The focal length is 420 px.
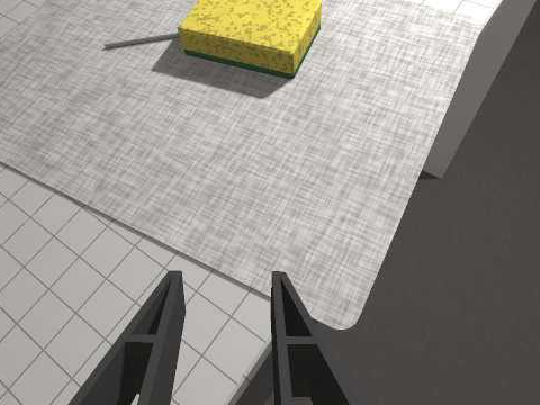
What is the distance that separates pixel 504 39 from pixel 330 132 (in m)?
0.619

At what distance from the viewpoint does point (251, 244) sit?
30.4 cm

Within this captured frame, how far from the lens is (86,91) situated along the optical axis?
39.4 cm

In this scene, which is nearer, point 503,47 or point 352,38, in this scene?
point 352,38

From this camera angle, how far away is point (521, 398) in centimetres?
90.4

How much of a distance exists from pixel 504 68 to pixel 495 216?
533 millimetres

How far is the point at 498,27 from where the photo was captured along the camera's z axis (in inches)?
30.48

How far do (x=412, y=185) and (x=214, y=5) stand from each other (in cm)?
24.6

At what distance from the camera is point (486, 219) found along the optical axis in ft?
3.626

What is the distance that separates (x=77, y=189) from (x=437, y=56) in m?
0.331

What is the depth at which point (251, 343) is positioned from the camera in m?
0.272

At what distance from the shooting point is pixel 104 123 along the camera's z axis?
14.65 inches

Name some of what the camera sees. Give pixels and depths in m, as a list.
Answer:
- sponge [252,33]: 0.369 m

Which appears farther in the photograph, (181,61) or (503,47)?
(503,47)

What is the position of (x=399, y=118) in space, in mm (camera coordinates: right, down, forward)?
(105, -68, 350)

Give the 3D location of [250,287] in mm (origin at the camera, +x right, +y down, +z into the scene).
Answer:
(-14, 59, 290)

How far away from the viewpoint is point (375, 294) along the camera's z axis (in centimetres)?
102.9

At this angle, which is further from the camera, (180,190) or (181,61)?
(181,61)
